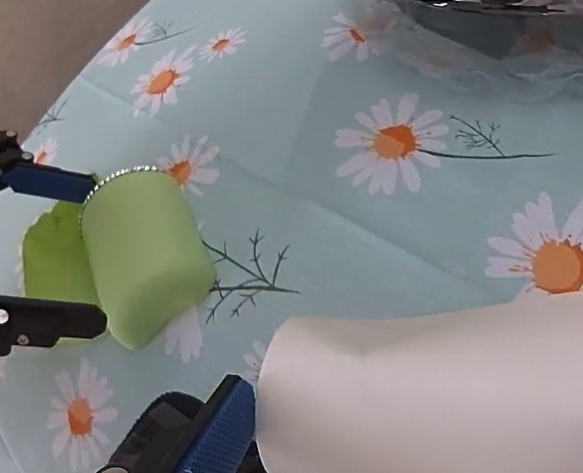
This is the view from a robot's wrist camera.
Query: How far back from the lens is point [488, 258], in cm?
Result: Point [488, 258] lies at roughly 19.5cm from the camera.
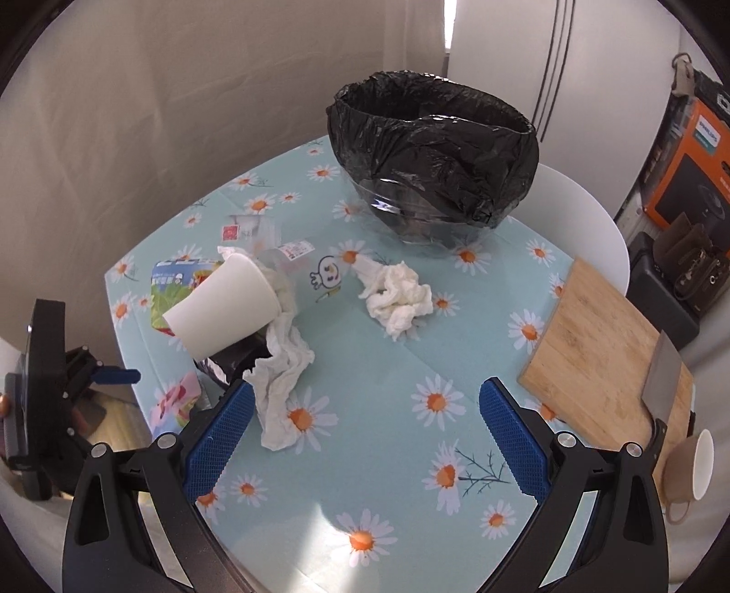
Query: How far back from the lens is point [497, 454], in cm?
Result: Point [497, 454] lies at roughly 22.5cm from the camera.
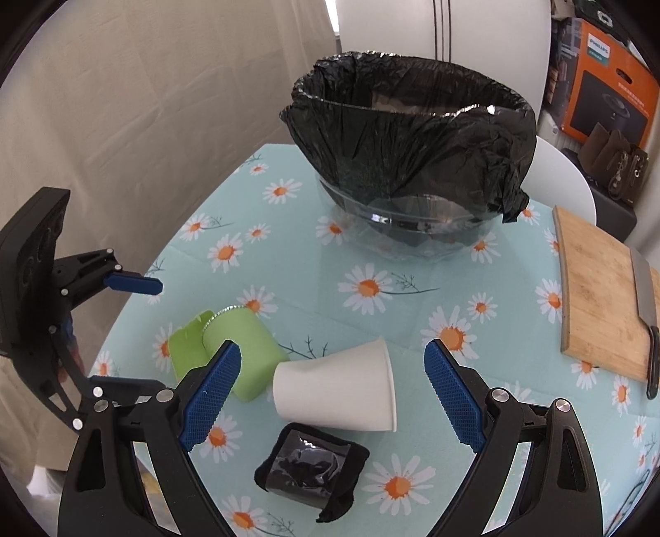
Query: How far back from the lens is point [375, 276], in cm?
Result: Point [375, 276] lies at roughly 28.4cm from the camera.
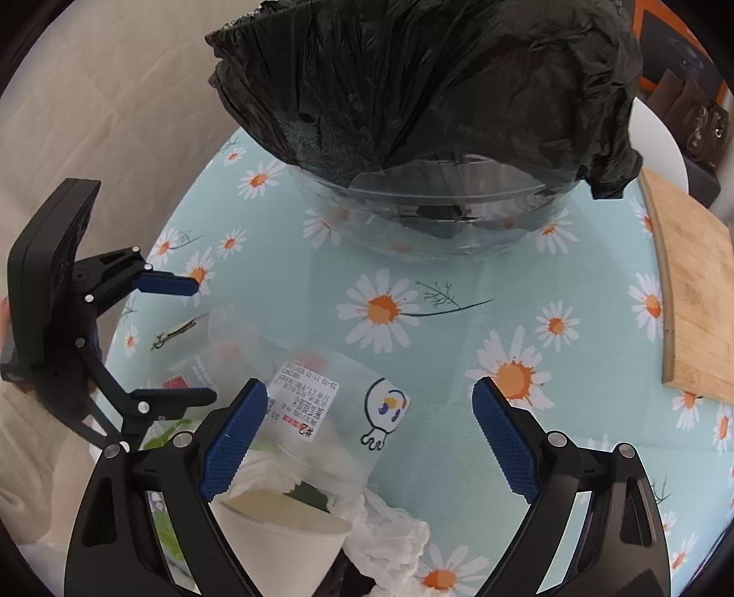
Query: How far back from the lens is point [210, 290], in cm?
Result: Point [210, 290] lies at roughly 25.0cm from the camera.
